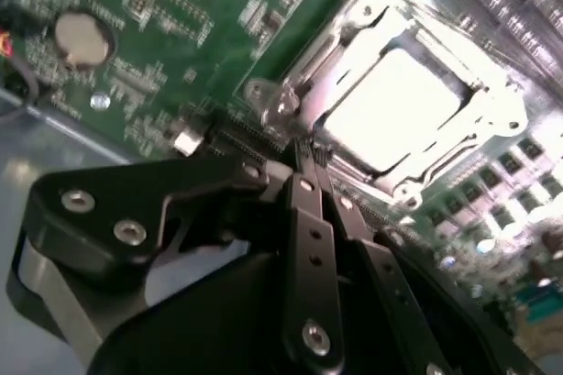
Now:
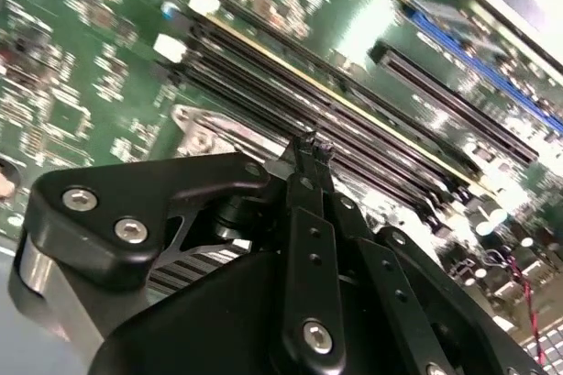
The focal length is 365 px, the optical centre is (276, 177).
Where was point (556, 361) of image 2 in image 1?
out of view
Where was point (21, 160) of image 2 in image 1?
[120, 17]
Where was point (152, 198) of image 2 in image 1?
on the gripper
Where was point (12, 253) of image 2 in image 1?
[88, 142]
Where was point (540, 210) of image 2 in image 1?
out of view
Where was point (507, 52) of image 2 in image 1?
out of view
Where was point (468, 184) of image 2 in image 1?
out of view
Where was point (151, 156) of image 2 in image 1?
[289, 28]
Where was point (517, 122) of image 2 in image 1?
out of view
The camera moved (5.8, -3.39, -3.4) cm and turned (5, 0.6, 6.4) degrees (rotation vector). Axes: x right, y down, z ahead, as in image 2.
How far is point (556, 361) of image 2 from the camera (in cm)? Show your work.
Match in image 1: out of view, so can't triangulate
Depth by eye ≈ 17.8 cm
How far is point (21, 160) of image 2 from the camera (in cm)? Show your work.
Match in image 1: (120, 17)
Lens distortion: small
With the camera's turn undone = (120, 17) rotated by (-5, -0.6, -6.4) degrees = (106, 71)
Parallax in y = 71 - 160 = -89 px
Pixels from centre = 71 - 177 = -106 px
Depth = (focal length * move down - pixels from centre * move ahead) / parallax = (365 * (-3.39) - (-106) * (-3.4)) / (-89) = (-1237.35 - 360.4) / (-89) = -1597.75 / (-89) = 18.0 cm
